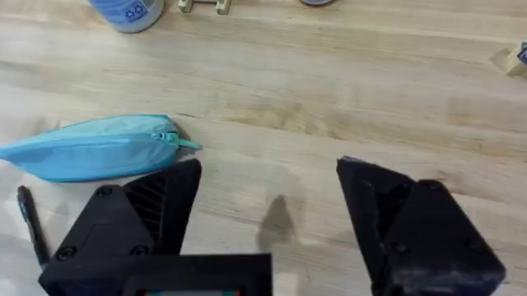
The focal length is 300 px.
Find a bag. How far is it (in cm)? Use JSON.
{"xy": [90, 148], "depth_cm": 37.4}
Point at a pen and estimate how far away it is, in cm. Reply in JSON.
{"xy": [32, 227], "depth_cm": 43.2}
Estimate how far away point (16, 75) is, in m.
0.53
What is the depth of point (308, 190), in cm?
39.7
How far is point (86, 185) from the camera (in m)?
0.45
